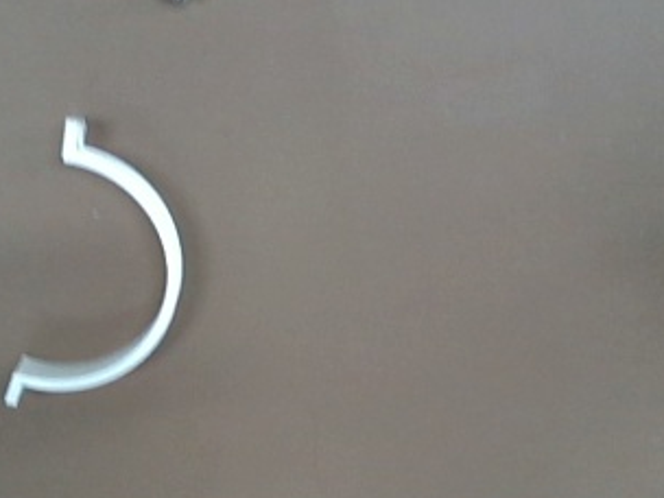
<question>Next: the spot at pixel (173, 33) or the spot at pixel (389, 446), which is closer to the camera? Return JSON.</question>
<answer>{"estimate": "spot at pixel (173, 33)"}</answer>
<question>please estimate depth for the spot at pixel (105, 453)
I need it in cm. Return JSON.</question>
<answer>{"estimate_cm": 58.3}</answer>
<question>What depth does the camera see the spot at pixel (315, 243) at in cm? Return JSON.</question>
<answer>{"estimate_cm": 55.9}</answer>
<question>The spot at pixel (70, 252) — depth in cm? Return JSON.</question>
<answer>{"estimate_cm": 54.7}</answer>
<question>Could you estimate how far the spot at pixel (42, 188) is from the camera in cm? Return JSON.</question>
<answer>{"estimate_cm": 53.5}</answer>
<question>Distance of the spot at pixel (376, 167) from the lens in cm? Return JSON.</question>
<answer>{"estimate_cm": 55.0}</answer>
